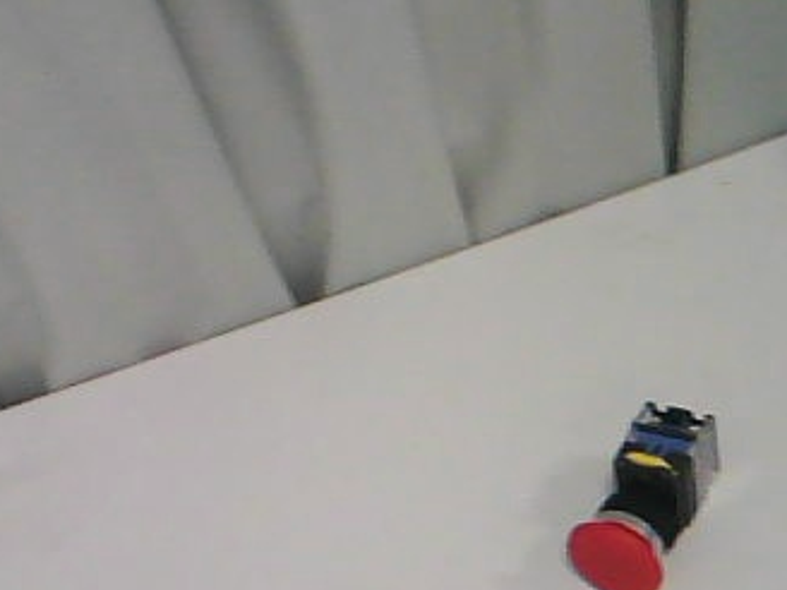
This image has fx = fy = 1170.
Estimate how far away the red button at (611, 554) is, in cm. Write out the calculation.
Physical size: about 3.6 cm
Opposite edges: (572, 535), (660, 579)
Apparent size = sqrt((660 - 572)^2 + (579 - 535)^2) = 98 px
Distance from the camera = focal length * physical size / apparent size = 1170 * 3.6 / 98 = 43.0 cm
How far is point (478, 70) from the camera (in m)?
0.568
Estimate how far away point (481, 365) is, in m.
0.577
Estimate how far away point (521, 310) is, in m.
0.601
